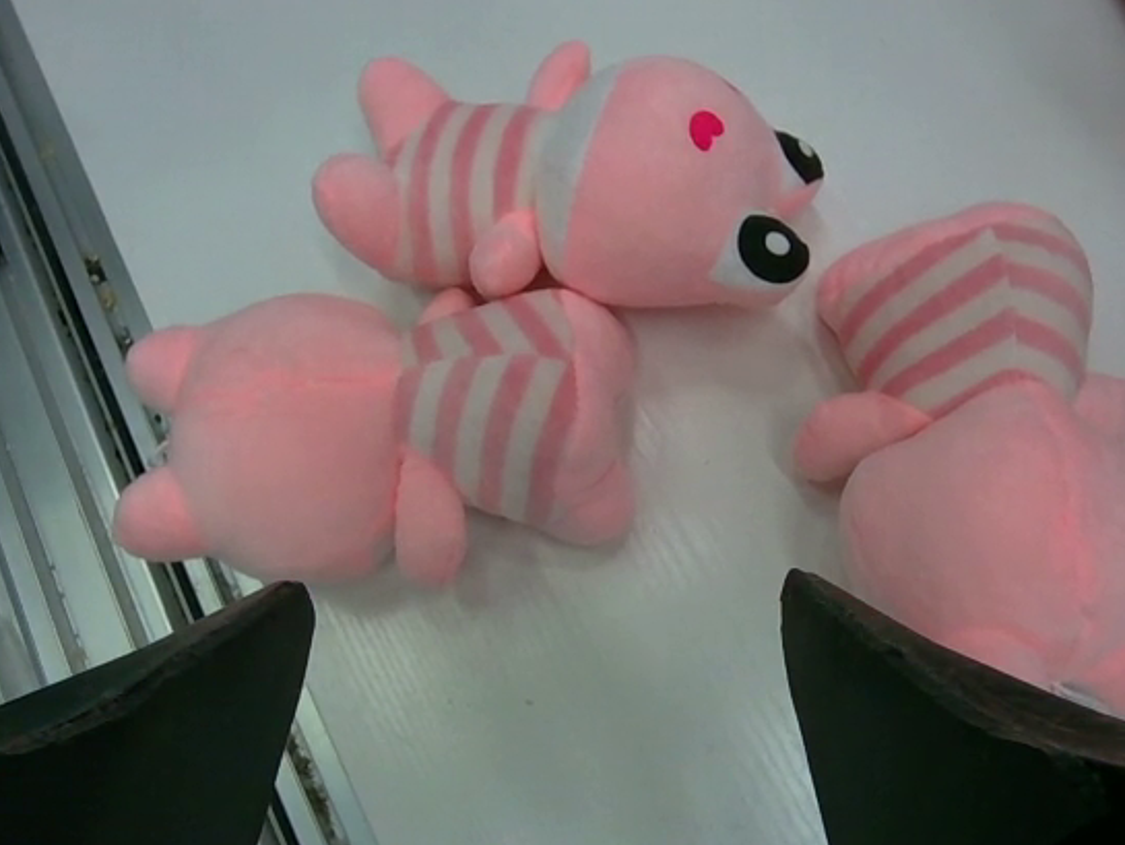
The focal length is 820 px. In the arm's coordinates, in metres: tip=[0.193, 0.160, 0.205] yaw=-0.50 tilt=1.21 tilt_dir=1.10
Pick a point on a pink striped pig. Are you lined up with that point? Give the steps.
Pink striped pig: at (638, 184)
Where the gripper would land if lowered vertically: (604, 692)
Error right in the image ≈ 0.022 m
Error up in the image ≈ 0.165 m
Image right, in the arm's axes = (cos(yaw), sin(yaw)) = (cos(-0.50), sin(-0.50)) = (0.878, -0.479)
Image up, in the arm's axes = (-sin(yaw), cos(yaw)) = (0.479, 0.878)
Move = error right · image right + error up · image up = 0.022 · (0.878, -0.479) + 0.165 · (0.479, 0.878) = (0.098, 0.134) m
Target = tip + move = (0.193, 0.160) + (0.098, 0.134) = (0.291, 0.294) m
Length of the move = √(0.098² + 0.134²) = 0.166 m
Lined up (within 0.02 m)? 0.166 ≥ 0.02, so no
